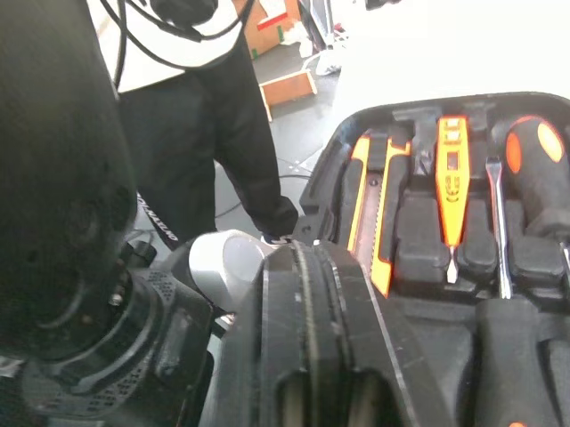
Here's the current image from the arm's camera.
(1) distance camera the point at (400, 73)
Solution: The point at (400, 73) sits about 36.0 cm away.
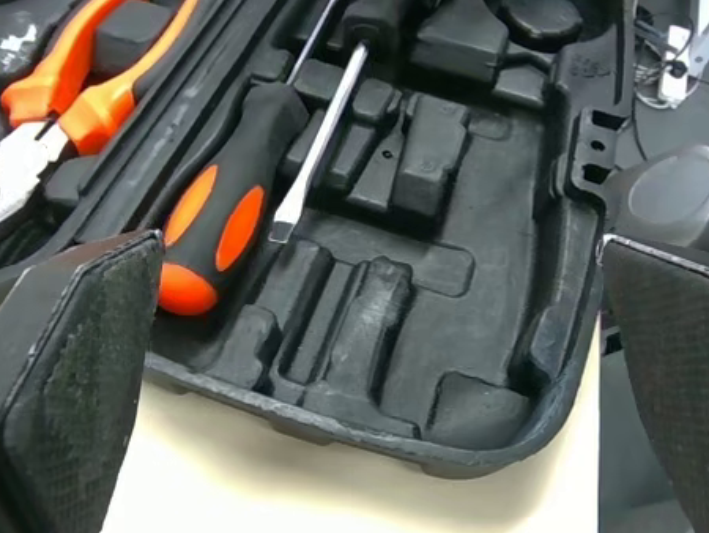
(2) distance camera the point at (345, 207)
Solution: The point at (345, 207) sits about 22.0 cm away.
